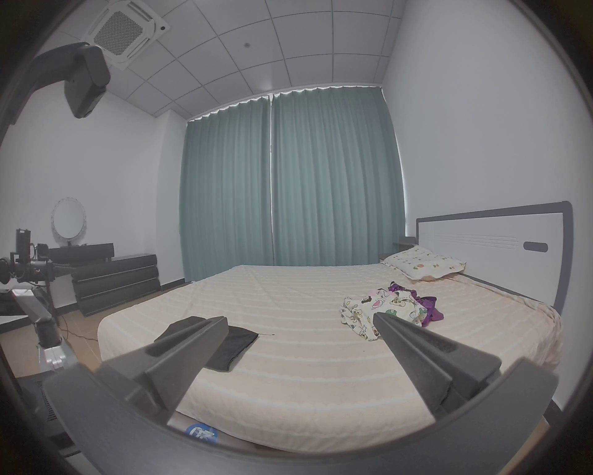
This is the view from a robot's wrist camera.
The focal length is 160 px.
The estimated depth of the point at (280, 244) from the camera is 2045 millimetres.
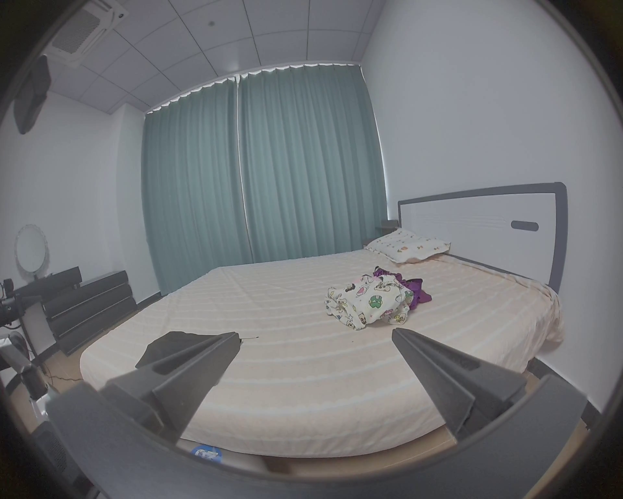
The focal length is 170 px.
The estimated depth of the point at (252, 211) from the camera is 1875 millimetres.
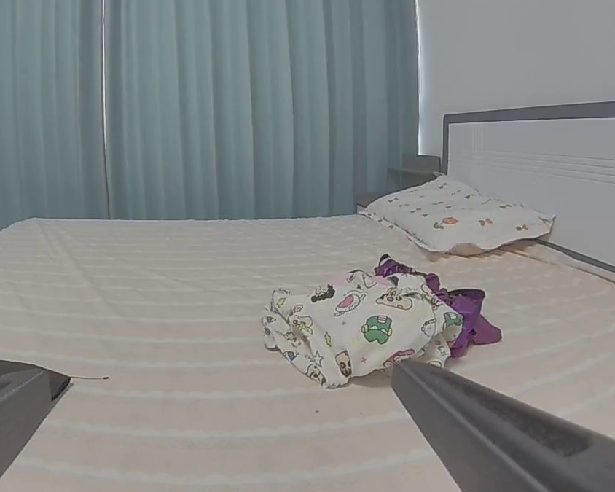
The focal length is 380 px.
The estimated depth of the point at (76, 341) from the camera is 586 millimetres.
